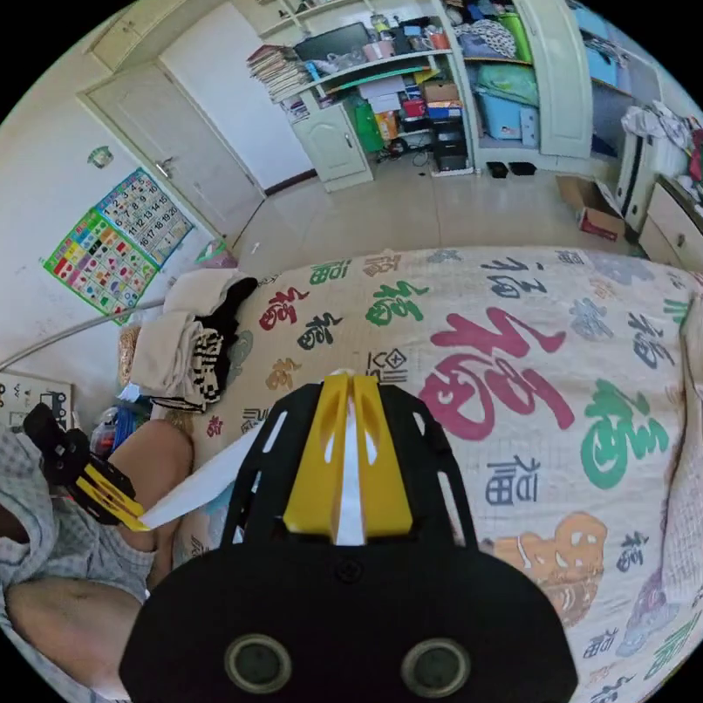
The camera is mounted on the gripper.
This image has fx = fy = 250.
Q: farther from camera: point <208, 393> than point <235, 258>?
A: No.
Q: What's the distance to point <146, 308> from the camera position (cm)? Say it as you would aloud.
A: One hundred ten centimetres.
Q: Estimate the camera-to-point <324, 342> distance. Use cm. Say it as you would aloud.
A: Thirty-nine centimetres.
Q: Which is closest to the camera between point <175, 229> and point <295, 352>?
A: Point <295, 352>.
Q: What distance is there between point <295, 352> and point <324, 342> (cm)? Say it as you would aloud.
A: Five centimetres.
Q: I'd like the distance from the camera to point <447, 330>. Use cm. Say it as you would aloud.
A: Thirty-three centimetres.
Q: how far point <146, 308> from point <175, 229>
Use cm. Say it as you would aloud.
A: Sixty-three centimetres.
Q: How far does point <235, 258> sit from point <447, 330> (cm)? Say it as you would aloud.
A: One hundred seventy-seven centimetres.
